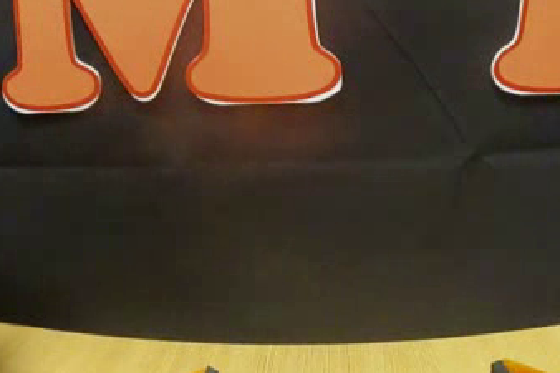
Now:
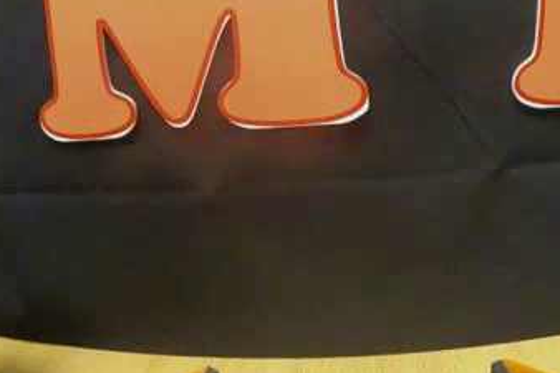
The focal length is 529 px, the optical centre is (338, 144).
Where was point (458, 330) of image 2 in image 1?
[426, 320]
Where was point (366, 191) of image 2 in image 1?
[335, 174]
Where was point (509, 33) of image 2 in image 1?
[491, 17]
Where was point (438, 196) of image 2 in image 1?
[409, 182]
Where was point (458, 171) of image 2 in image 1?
[431, 157]
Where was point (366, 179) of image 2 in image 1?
[336, 162]
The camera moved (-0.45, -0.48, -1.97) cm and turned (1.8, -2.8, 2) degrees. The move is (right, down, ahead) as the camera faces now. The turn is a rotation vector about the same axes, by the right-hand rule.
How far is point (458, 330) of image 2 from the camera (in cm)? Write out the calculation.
In image 1: (426, 320)
Lens distortion: too large to triangulate
Estimated depth ≈ 62.8 cm
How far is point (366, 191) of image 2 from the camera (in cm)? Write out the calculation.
In image 1: (335, 174)
Lens distortion: too large to triangulate
Estimated depth ≈ 56.0 cm
